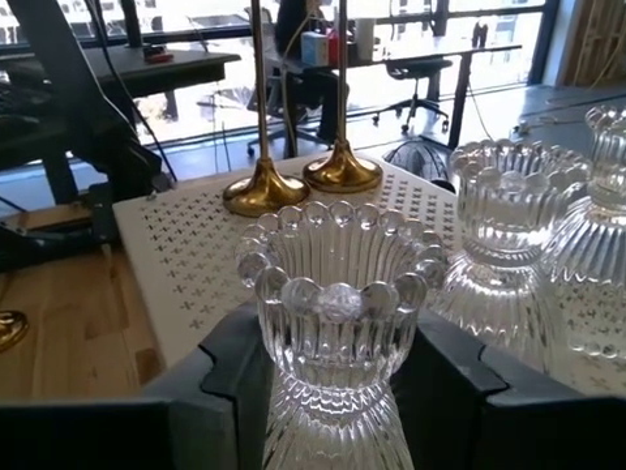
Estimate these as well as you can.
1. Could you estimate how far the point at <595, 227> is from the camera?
About 17.8 cm.
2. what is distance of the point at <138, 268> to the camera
About 24.0 cm.
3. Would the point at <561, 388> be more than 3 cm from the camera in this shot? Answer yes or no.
Yes.
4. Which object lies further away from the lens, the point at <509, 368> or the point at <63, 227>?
The point at <63, 227>.
